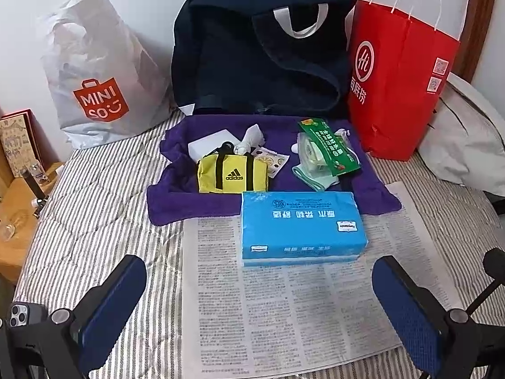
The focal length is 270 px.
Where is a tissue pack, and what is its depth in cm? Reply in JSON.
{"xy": [302, 227], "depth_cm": 32.1}
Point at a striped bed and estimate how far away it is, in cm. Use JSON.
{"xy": [95, 209], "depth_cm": 39.3}
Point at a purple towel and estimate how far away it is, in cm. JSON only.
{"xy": [175, 195], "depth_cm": 37.2}
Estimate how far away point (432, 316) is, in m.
0.064
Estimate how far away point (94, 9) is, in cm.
28.6
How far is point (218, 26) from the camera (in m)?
0.479
